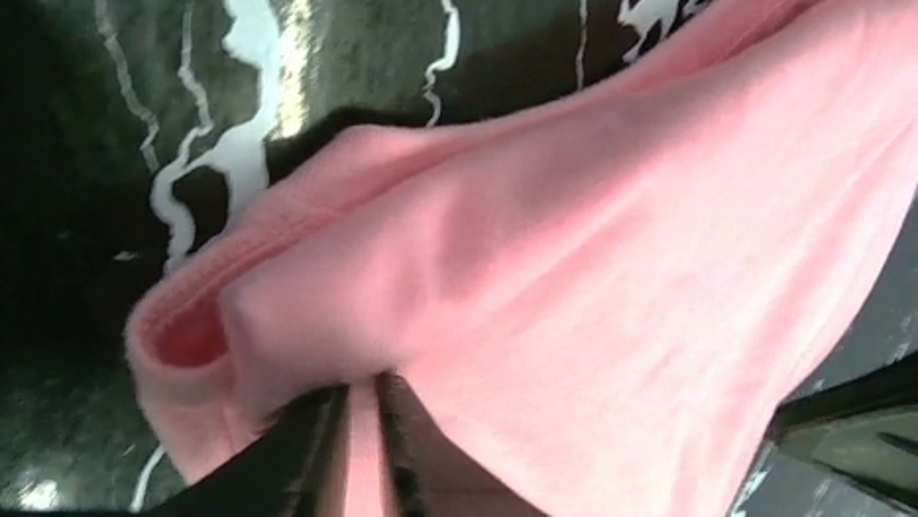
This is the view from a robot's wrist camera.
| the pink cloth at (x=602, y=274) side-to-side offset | Right by 2.3 in. |
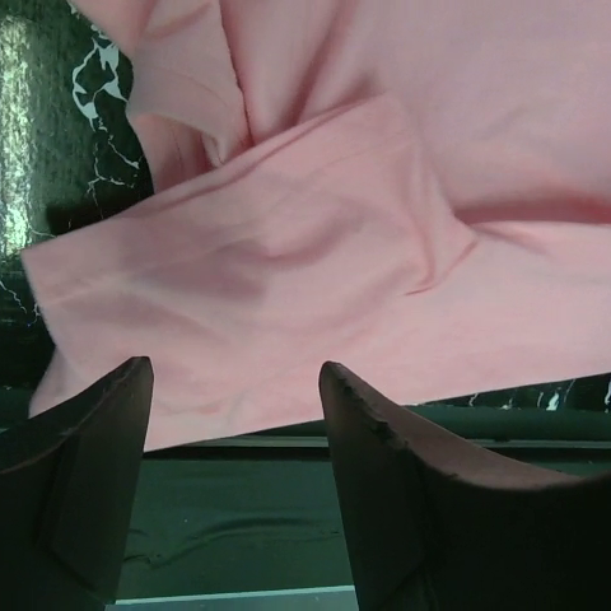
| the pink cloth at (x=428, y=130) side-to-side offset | Right by 3.2 in. |
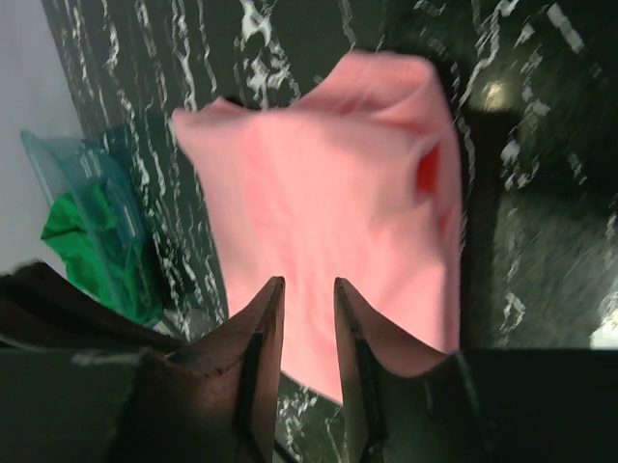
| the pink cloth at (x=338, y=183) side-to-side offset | Right by 0.6 in. |
